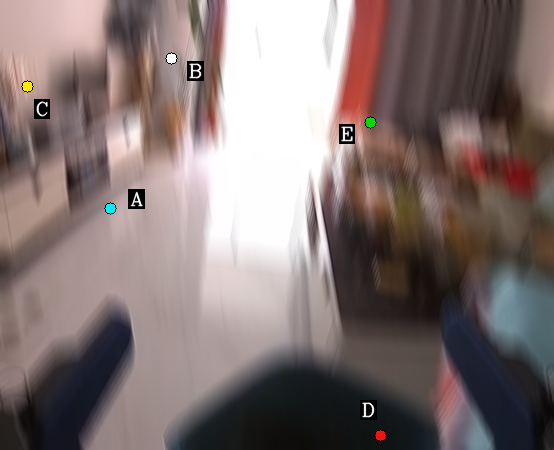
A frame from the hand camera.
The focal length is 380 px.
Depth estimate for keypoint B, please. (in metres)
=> 2.84
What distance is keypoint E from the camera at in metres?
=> 3.46
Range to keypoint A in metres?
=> 2.04
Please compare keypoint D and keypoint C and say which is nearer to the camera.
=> keypoint D
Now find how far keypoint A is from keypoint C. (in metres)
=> 0.85
